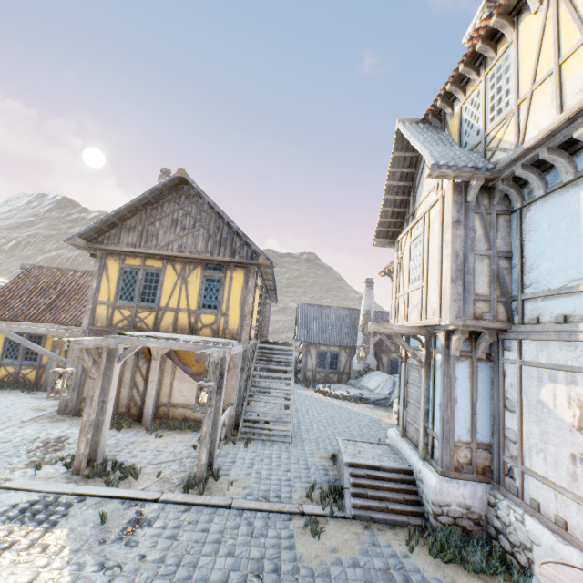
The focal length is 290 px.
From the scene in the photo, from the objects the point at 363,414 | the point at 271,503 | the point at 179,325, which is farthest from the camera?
the point at 363,414

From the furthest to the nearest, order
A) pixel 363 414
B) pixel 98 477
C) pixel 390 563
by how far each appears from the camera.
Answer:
pixel 363 414, pixel 98 477, pixel 390 563

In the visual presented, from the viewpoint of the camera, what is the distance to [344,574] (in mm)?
4434

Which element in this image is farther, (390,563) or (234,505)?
(234,505)

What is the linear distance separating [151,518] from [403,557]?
4.42 metres

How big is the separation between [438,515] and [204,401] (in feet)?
16.2

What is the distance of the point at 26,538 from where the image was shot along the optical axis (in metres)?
4.52

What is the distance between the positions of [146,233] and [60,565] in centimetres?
914

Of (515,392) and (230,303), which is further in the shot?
(230,303)

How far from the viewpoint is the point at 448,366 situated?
6125 mm

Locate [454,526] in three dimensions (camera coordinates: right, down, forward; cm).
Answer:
(303, 439, 543)

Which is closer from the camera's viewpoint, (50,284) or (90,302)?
(90,302)

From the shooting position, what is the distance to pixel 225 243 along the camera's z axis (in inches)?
424

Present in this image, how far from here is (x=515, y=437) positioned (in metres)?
5.30

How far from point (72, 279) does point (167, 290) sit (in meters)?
8.29

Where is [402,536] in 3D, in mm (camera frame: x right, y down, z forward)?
(2069, 4572, 5449)

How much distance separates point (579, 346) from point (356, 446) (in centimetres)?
537

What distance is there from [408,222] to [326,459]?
7742 mm

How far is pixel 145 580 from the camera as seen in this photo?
399cm

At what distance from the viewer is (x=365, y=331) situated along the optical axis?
8438mm

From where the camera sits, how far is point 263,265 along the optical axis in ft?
34.2

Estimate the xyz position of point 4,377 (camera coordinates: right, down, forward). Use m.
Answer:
(-12.82, 3.84, 13.00)

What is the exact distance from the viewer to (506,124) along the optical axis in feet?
18.0
